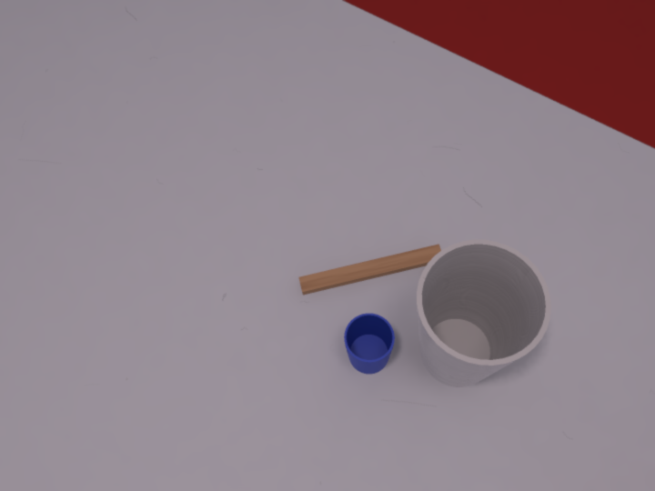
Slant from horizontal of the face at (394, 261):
0 degrees
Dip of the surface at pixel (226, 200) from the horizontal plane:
0 degrees
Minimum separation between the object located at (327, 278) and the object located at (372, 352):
4 centimetres
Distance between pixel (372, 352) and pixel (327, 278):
7 centimetres
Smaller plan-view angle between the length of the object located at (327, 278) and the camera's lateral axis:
13 degrees
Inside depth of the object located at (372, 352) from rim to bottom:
4 centimetres
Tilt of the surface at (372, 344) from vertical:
90 degrees
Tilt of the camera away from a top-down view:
24 degrees
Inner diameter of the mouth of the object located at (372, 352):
3 centimetres
